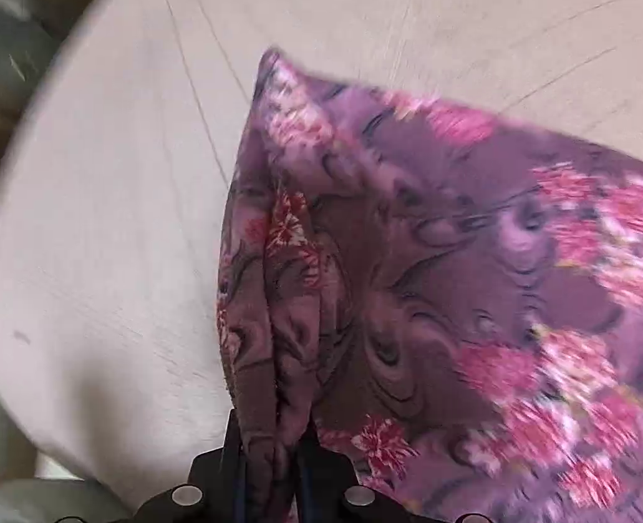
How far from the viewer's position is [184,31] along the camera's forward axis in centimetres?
34.3

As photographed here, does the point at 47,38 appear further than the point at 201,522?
Yes

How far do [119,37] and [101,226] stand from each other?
0.34 m

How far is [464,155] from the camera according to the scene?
179 millimetres

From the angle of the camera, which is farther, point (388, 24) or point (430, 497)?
point (388, 24)

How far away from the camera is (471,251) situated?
0.17 m

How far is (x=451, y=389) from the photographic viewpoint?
0.15 meters

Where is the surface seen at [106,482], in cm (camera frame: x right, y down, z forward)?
(-14.9, 15.3, 20.5)

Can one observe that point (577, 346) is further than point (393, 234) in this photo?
No

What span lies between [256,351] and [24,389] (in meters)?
0.34

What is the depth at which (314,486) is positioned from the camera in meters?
0.08

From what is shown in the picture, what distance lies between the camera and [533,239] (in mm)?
159

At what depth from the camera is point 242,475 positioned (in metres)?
0.08

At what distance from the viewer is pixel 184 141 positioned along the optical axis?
10.86 inches

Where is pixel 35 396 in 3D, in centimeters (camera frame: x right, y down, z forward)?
(-26.3, 11.8, 26.6)

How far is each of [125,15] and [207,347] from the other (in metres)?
0.55

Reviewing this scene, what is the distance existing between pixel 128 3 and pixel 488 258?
0.64 meters

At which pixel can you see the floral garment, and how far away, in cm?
(522, 295), 15.3 cm
